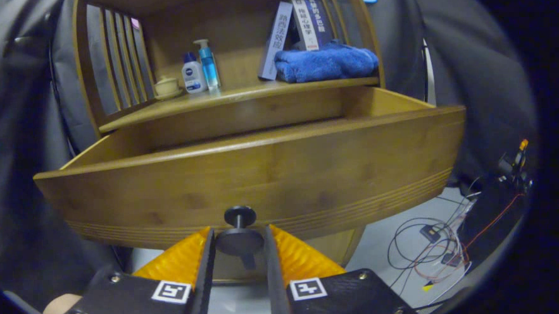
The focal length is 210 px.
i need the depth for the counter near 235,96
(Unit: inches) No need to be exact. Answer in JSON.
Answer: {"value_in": 12}
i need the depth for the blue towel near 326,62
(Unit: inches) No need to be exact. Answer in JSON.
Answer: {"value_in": 11}
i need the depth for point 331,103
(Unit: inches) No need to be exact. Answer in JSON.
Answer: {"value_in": 18}
